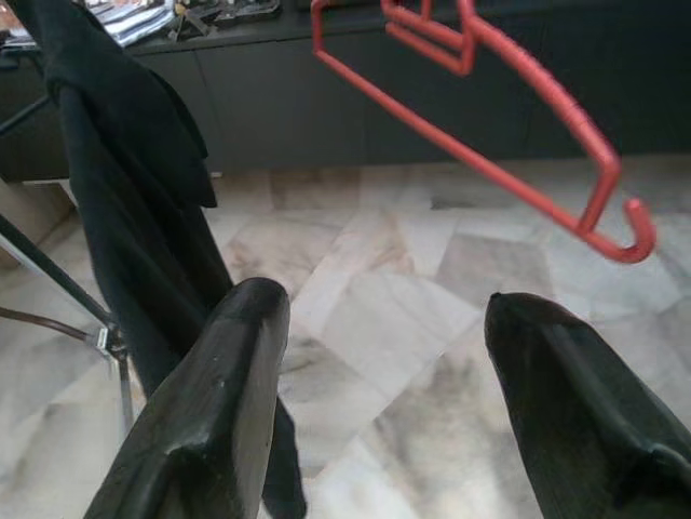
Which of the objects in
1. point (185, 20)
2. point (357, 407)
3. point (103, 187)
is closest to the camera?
point (103, 187)

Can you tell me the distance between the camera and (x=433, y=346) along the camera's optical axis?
37.65 inches

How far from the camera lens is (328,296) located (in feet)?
3.592

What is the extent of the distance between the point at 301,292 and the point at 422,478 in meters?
0.526

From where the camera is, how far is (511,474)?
2.472 ft

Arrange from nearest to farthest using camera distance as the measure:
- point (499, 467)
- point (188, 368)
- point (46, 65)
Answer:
point (188, 368) → point (46, 65) → point (499, 467)

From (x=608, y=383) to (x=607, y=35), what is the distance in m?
1.031

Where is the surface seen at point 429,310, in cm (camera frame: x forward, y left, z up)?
(102.9, -18.4, -11.4)

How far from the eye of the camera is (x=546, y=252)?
111.8 cm

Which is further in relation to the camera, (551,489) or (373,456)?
(373,456)

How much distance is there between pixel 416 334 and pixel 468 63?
783 millimetres

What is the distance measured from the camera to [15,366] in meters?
1.069

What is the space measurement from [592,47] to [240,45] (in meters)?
0.736

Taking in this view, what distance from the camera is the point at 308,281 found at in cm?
114.0

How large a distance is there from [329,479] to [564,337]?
2.662ft

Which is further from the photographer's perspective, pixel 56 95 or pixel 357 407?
pixel 357 407

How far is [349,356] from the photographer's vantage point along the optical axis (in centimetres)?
96.6

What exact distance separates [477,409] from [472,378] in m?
0.066

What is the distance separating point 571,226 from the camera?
0.747ft

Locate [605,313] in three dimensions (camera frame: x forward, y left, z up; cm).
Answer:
(96.2, -56.3, -11.1)

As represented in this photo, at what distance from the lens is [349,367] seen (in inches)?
37.26

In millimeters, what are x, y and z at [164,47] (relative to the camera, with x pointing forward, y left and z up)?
(975, 423, 489)

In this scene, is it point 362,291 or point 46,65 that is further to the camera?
point 362,291
